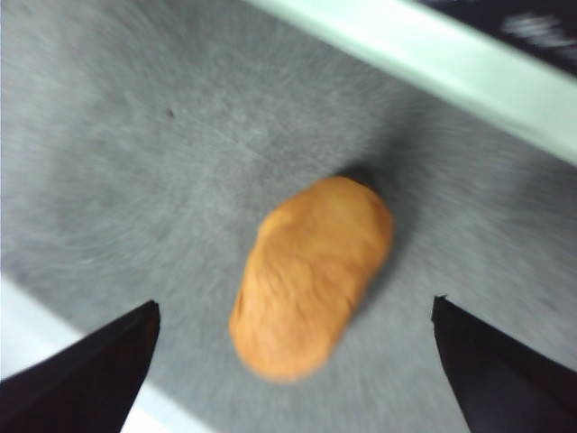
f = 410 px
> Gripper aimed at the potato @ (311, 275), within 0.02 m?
yes
